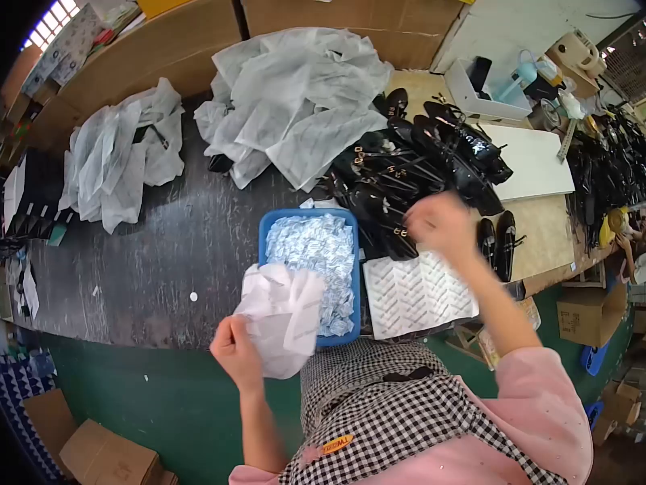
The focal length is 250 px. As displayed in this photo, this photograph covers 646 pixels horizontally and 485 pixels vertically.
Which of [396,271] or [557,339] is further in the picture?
[557,339]

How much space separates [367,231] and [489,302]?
1.222 feet

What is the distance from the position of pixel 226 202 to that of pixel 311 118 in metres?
0.340

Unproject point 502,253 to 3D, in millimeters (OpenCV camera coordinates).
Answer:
(544, 32, 611)

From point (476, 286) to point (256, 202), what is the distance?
59.3cm

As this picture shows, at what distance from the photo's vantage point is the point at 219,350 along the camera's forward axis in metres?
0.301

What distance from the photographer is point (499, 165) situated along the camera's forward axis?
1.619 feet

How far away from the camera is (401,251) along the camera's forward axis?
59.2 cm

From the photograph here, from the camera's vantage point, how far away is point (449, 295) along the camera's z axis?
24.86 inches

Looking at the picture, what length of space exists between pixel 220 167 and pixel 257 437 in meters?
0.689

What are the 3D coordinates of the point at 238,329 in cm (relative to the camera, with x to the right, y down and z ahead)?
(-11.9, 11.7, 31.2)

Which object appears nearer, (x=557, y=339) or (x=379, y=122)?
(x=379, y=122)

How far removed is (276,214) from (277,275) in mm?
260

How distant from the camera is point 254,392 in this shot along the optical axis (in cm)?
30.6

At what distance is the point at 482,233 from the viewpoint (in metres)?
0.636

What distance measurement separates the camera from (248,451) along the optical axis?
0.934 ft

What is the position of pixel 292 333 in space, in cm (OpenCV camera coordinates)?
(-4.3, 12.3, 32.2)

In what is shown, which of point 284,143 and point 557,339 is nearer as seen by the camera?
point 284,143

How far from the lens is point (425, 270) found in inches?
24.59

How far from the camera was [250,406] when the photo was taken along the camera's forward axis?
302mm

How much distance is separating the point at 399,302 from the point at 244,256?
447mm
